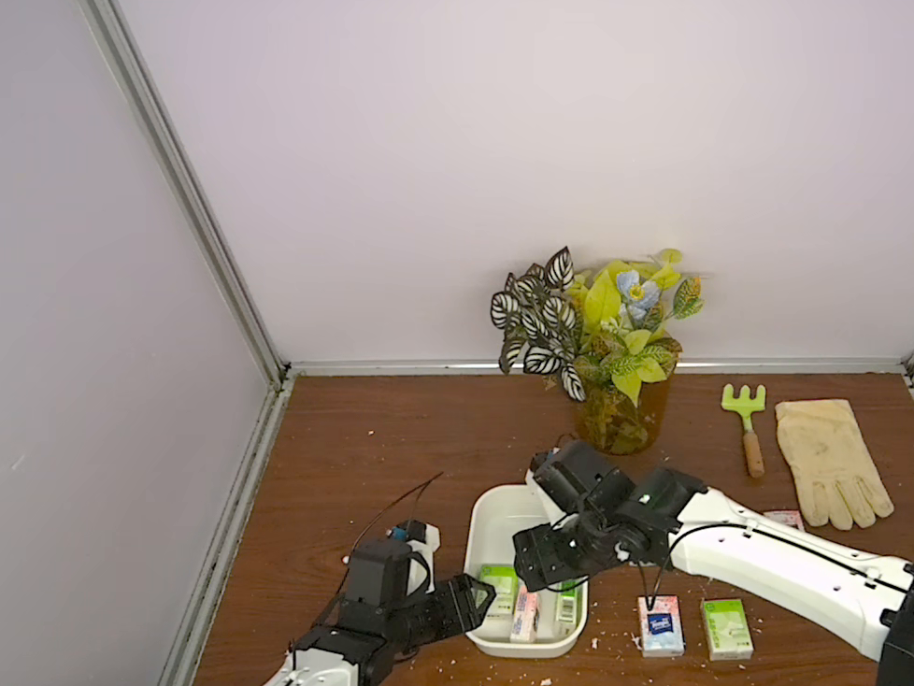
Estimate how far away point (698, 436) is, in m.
1.141
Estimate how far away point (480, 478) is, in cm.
109.6
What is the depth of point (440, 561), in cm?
81.7
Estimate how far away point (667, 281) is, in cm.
99.9
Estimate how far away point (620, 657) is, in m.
0.894
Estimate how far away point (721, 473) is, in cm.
109.5
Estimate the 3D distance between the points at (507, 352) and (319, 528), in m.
0.396
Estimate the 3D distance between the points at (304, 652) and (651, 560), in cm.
32.8
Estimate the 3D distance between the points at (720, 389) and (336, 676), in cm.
79.7
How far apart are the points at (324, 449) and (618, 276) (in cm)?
56.6
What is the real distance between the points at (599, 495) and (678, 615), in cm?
35.3
